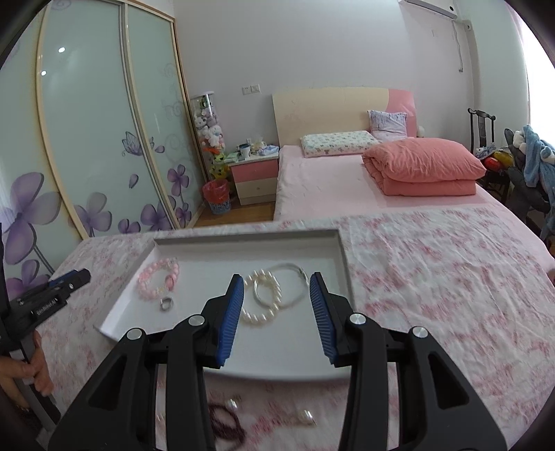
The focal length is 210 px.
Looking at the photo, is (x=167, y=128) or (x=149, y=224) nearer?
(x=149, y=224)

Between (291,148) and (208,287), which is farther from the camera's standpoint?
(291,148)

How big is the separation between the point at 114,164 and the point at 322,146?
1542 millimetres

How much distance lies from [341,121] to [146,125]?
1747mm

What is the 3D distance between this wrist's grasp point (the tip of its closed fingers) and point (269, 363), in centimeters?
11.6

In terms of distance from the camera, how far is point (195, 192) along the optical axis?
2.08m

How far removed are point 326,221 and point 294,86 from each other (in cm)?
195.0

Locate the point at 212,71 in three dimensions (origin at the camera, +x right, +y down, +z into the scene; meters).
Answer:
(-0.660, -1.570, 1.703)

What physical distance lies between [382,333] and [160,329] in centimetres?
27.1

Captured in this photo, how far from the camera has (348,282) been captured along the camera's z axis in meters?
0.23

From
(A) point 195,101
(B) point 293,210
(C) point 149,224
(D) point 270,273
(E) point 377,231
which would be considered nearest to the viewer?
(D) point 270,273

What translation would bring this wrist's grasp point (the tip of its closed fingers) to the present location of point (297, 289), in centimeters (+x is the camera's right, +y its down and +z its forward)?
(2.4, 4.4, 13.0)

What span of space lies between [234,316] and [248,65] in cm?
227.7

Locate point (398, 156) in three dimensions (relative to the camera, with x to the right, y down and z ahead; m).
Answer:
(0.621, -0.350, 0.931)

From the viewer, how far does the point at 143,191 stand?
4.297 ft

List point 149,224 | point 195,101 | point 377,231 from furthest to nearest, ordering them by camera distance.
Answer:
point 195,101 → point 149,224 → point 377,231

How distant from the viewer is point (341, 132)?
1.85 m

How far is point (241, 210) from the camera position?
6.740ft

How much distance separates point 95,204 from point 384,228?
1315mm

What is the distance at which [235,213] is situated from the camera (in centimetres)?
201.3

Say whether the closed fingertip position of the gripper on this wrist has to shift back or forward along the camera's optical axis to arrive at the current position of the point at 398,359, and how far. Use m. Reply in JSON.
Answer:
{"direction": "back", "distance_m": 0.068}

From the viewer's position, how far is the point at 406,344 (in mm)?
61

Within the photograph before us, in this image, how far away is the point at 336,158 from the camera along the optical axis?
5.138ft

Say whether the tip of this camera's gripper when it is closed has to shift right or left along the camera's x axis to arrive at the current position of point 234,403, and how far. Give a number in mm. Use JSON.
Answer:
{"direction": "left", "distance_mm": 40}

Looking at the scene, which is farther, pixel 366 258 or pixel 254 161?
pixel 254 161

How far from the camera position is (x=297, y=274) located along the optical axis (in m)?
0.28

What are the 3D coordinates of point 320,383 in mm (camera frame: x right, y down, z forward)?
(38, 139, 149)
